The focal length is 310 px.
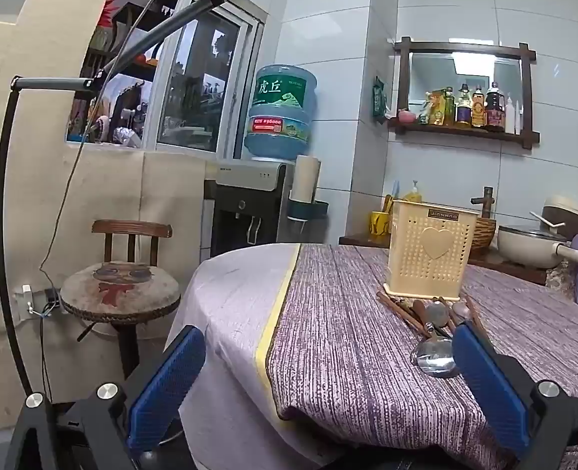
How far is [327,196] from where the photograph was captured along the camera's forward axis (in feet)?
4.16

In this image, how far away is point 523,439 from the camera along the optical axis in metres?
0.05

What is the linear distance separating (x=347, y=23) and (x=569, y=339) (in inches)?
56.90

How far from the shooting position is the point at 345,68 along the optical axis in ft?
3.90

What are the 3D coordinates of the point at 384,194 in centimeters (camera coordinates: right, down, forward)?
(48.7, -21.1, 151.9)

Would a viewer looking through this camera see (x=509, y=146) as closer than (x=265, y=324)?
No

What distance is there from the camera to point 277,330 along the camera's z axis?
0.32m

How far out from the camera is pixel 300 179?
108.4 centimetres

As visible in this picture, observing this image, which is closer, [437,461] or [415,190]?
[437,461]

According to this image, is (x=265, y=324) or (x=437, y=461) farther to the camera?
(x=265, y=324)

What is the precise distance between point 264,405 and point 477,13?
192.0 cm

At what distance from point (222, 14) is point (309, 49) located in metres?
0.46

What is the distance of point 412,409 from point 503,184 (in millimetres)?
1391

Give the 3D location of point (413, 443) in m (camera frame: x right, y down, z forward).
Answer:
(0.089, 0.159, 0.181)

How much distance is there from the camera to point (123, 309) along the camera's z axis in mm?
566

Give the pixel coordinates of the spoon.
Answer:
(435, 356)

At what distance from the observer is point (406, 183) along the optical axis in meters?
1.45

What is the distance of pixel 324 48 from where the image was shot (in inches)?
48.70
